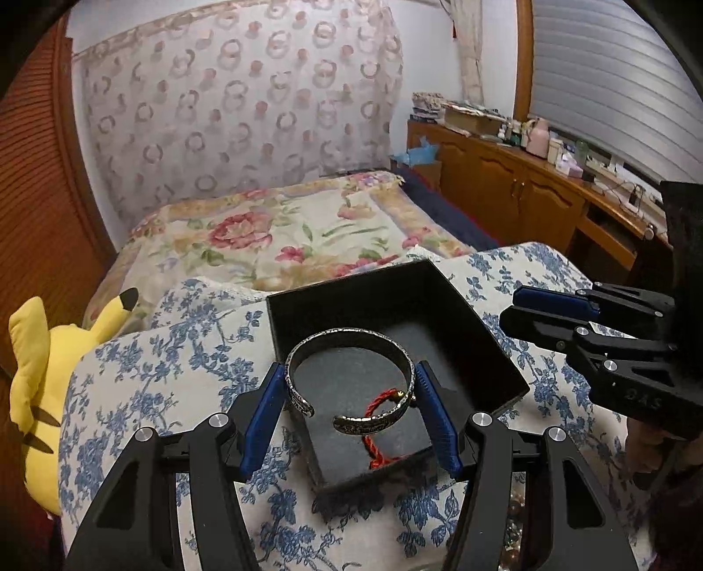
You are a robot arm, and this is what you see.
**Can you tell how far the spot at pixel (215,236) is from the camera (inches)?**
36.0 inches.

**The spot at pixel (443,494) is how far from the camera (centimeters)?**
13.2 centimeters.

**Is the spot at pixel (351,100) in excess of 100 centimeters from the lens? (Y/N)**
Y.

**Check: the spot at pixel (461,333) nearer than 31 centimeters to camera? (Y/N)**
Y.

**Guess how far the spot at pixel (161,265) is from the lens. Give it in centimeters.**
75.4 centimeters.

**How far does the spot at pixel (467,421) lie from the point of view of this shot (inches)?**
2.9 inches.

